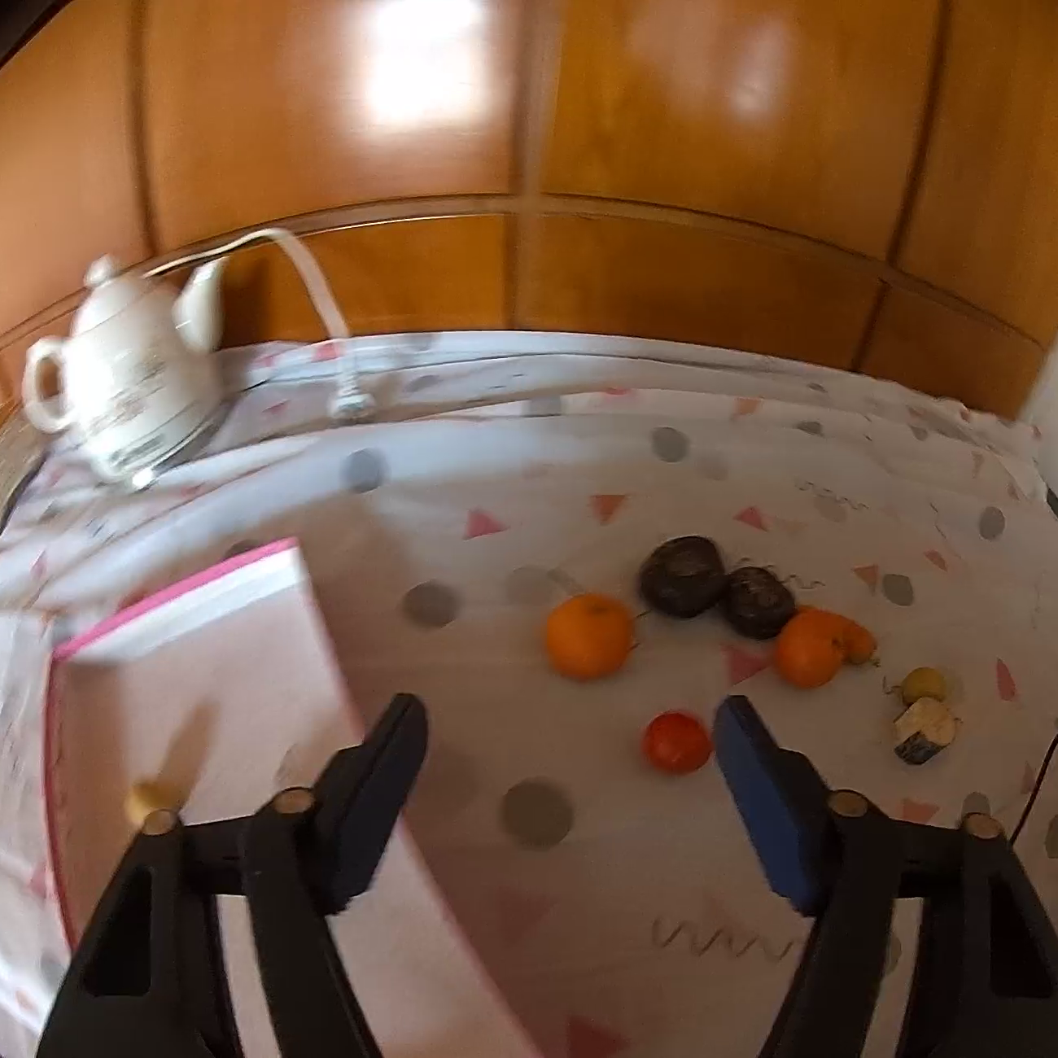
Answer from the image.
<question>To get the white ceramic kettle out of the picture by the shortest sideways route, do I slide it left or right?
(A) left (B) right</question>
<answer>A</answer>
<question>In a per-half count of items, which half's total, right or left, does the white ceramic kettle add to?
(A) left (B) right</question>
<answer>A</answer>
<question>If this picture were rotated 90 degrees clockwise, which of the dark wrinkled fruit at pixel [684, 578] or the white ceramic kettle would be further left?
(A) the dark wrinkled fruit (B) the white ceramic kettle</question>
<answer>A</answer>
